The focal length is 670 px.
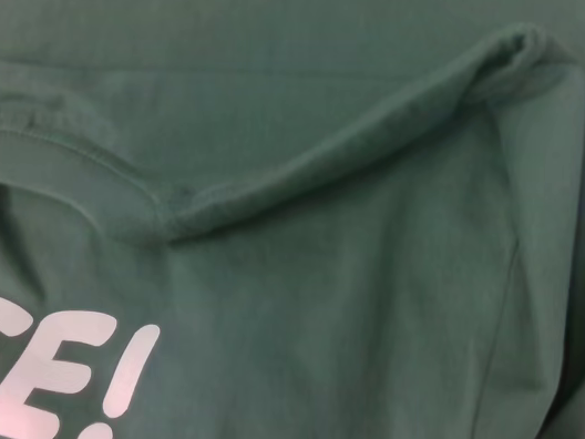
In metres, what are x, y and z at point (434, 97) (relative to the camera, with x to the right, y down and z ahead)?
(0.051, -0.044, 0.242)

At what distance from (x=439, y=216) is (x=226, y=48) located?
0.121m

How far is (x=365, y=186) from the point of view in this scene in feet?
0.808

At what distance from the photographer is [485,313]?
21.4 centimetres

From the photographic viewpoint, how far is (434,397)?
0.687 feet

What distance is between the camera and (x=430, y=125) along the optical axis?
246 millimetres

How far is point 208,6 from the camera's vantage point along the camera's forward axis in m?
0.303

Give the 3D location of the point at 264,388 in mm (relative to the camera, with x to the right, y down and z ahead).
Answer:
(-9, 56, 222)

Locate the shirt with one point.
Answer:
(352, 303)

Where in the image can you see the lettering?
(43, 380)

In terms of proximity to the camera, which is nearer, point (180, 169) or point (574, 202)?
point (574, 202)

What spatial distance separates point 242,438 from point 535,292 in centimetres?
10.5

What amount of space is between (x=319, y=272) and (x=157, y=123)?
0.330 ft

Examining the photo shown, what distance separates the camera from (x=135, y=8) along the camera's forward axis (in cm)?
31.7

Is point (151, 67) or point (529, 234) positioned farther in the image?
point (151, 67)

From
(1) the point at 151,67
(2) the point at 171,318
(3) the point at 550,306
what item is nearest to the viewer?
(3) the point at 550,306

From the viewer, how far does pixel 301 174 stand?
24.9 cm

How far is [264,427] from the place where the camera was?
218 millimetres

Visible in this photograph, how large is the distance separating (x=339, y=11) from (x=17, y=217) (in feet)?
0.533
